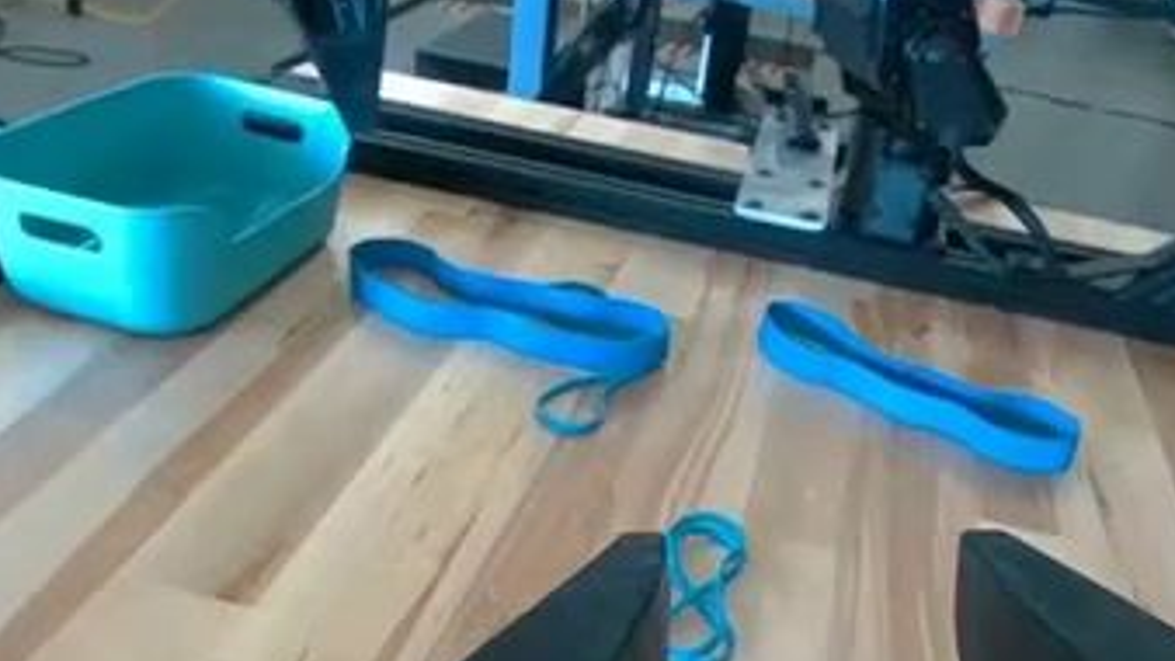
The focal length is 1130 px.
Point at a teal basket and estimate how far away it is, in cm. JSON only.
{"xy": [147, 259], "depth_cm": 41.6}
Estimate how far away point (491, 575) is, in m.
0.36
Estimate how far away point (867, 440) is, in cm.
46.6
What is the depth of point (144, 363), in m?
0.43
